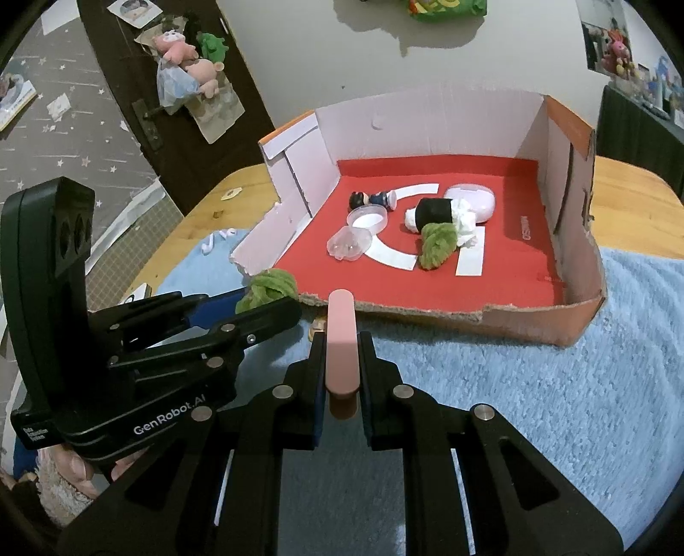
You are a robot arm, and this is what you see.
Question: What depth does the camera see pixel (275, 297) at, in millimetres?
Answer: Looks like 150 millimetres.

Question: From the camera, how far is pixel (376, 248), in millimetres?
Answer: I'd estimate 239 millimetres.

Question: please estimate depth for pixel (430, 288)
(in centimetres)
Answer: The depth is 18.8 centimetres.

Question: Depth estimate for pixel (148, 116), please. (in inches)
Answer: It's about 30.1 inches away.

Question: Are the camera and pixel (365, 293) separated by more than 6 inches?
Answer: Yes.

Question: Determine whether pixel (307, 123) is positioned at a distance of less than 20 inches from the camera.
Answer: Yes.

